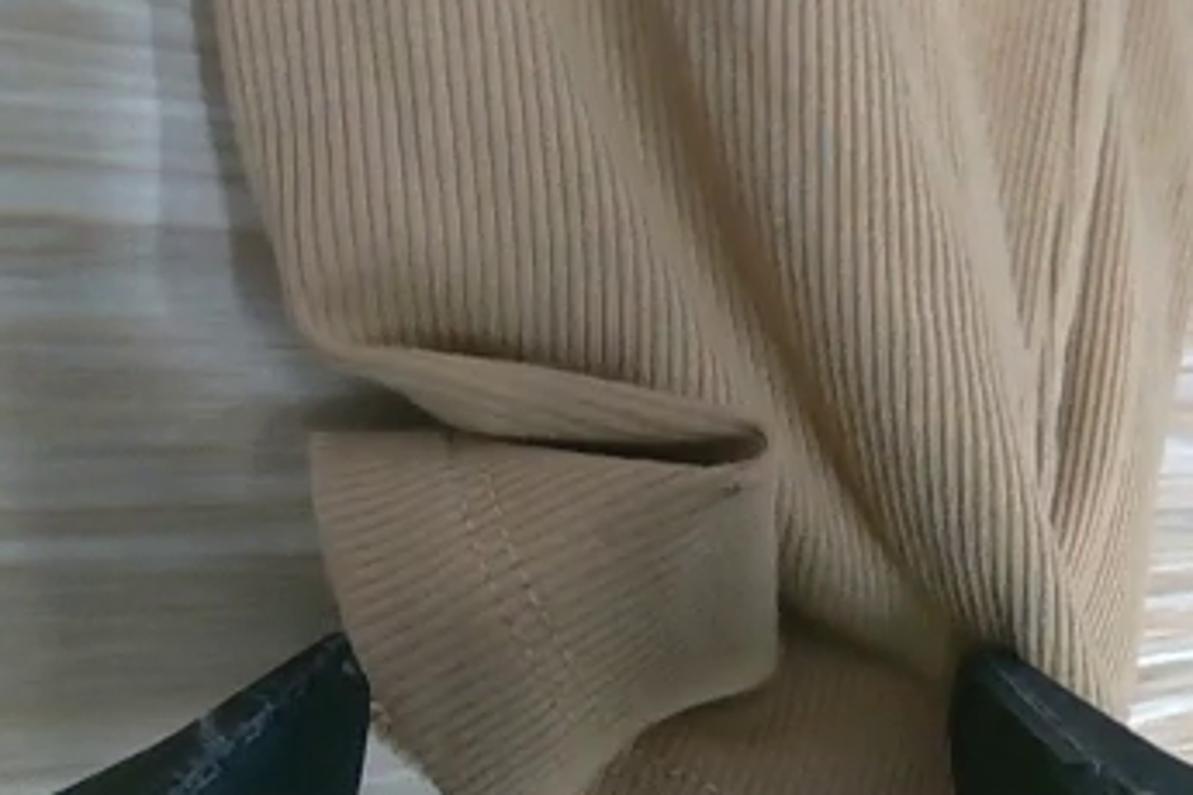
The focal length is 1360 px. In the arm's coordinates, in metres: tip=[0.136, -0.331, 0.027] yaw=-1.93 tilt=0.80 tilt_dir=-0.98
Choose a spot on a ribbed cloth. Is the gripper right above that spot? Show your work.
Ribbed cloth: pixel (731, 57)
Going straight down, the gripper lands at: (660, 688)
Gap right in the image ≈ 0.007 m
Gap up in the image ≈ 0.066 m
Image right, in the arm's axes = (cos(yaw), sin(yaw)) = (cos(-1.93), sin(-1.93)) = (-0.352, -0.936)
Image up, in the arm's axes = (-sin(yaw), cos(yaw)) = (0.936, -0.352)
Move = gap right * image right + gap up * image up = 0.007 * (-0.352, -0.936) + 0.066 * (0.936, -0.352) = (0.059, -0.030) m
New position = tip + move = (0.136, -0.331) + (0.059, -0.030) = (0.195, -0.361) m
Length of the move = sqrt(0.059^2 + (-0.030)^2) = 0.066 m
Lined up (within 0.02 m)? 0.066 >= 0.02, so no
